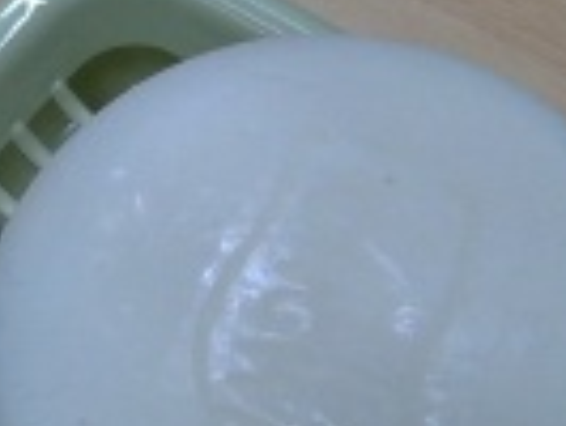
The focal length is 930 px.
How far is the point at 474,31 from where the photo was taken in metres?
0.17

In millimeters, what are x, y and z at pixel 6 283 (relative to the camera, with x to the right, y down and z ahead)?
(-24, 6, 79)

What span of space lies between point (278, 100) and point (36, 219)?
0.078ft

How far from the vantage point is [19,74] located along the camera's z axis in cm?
12.7

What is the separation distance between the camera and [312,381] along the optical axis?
72 mm

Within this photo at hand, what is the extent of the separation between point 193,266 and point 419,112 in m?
0.03

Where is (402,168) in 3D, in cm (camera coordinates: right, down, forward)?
(1.0, -0.4, 7.9)

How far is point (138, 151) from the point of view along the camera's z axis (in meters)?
0.08

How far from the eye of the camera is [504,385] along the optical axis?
72mm

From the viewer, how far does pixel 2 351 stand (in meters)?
0.08

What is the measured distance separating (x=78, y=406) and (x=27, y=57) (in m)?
0.07

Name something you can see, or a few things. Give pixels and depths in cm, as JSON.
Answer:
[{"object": "white soap", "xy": [338, 394], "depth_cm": 7.1}]

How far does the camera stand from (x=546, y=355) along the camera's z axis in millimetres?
74

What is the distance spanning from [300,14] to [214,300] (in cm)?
6.5

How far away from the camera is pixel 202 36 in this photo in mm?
133
